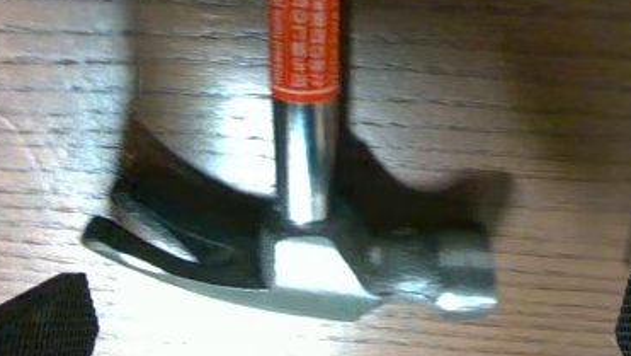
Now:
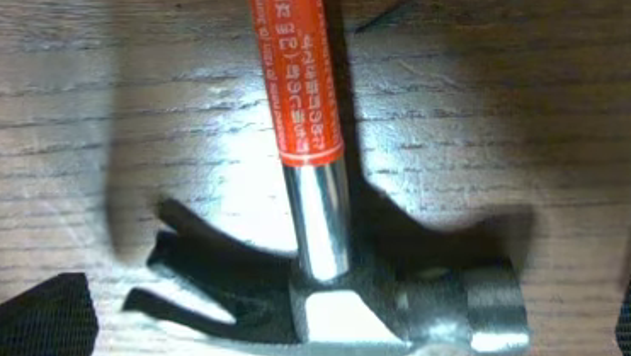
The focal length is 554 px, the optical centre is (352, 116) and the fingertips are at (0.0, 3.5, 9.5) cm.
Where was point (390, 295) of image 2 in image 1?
[364, 247]
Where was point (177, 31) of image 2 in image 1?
out of view
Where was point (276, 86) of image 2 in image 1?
[280, 13]
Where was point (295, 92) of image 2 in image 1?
[300, 23]
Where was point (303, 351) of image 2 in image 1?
[265, 297]
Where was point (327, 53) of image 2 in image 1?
out of view
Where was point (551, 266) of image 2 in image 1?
[519, 236]
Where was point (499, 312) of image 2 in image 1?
[469, 274]
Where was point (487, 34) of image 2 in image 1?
out of view
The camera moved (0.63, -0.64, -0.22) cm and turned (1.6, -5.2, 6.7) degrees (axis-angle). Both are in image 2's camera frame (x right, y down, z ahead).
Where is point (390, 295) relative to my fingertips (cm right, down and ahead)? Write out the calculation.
Match in image 1: (364, 247)
Lens distortion: small
With the camera's turn undone = (364, 247) rotated by (-1.6, 5.2, -6.7) degrees = (431, 259)
Shift in x = 431 - 390 = 41 px
Pixels from centre = 431 - 352 = 79 px
Depth = (focal length × move right - pixels from centre × move ahead) / shift = (554 × 0.63 - 79 × (-0.22)) / 41 = (349.02 - (-17.38)) / 41 = 366.4 / 41 = 8.9 cm
Right of the camera = (x - centre x) × depth / focal length = (390 - 352) × 8.9 / 554 = 0.6 cm
Down from the camera = (y - centre y) × depth / focal length = (295 - 116) × 8.9 / 554 = 2.9 cm
From the fingertips = (right, down, depth) - fingertips = (0.6, 2.9, 8.9) - (0.0, 3.5, 9.5) = (0.6, -0.6, -0.6) cm
Between the fingers? yes
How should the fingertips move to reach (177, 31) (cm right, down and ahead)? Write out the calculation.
Match in image 1: out of view, so can't triangulate
Estimated depth ≈ 8.6 cm
Right of the camera = (x - centre x) × depth / focal length = (177 - 352) × 8.6 / 554 = -2.7 cm
Down from the camera = (y - centre y) × depth / focal length = (31 - 116) × 8.6 / 554 = -1.3 cm
From the fingertips = (right, down, depth) - fingertips = (-2.7, -1.3, 8.6) - (0.0, 3.5, 9.5) = (-2.7, -4.8, -0.9) cm
Between the fingers? no
